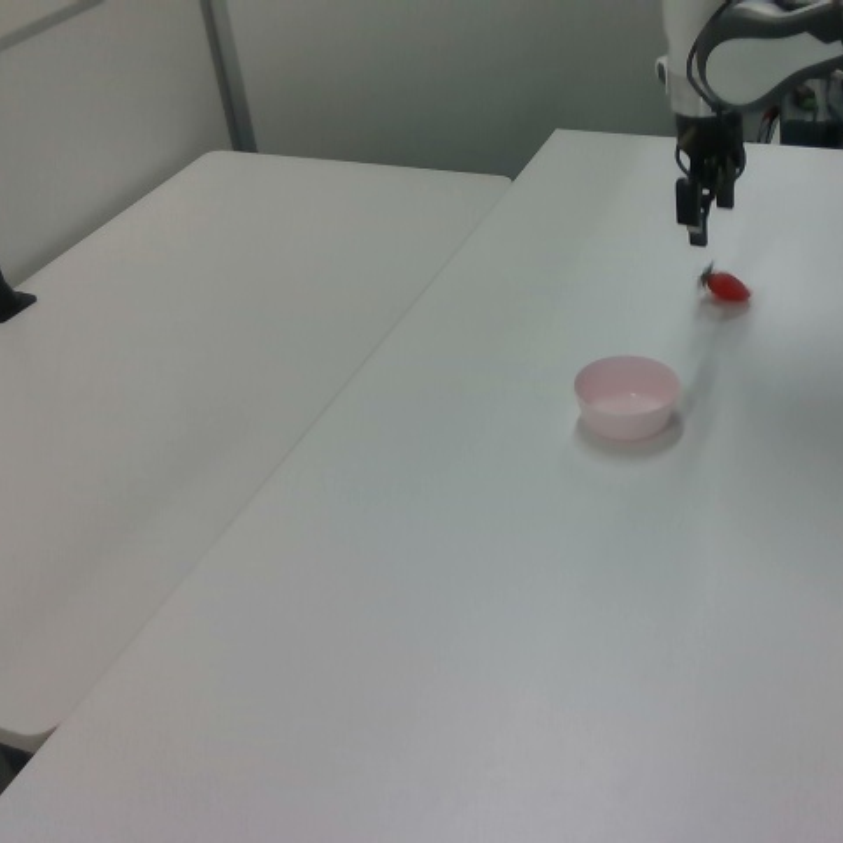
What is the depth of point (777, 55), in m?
1.006
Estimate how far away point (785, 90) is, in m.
1.032
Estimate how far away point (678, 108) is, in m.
1.196
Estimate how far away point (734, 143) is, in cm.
122.4
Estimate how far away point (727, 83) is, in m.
1.039
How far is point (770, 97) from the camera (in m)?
1.042
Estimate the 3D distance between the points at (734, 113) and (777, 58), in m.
0.196
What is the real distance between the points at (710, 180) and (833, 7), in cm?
31.0
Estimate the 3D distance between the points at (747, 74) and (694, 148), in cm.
20.2
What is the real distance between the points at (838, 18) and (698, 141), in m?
0.267
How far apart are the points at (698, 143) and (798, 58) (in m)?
0.224
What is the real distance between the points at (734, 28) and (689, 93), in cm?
15.8
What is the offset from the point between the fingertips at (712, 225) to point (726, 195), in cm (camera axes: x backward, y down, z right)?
-0.9, -3.9, 2.0
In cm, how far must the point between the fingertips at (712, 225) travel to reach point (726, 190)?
4.8
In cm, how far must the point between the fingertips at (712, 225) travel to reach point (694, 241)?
5.3
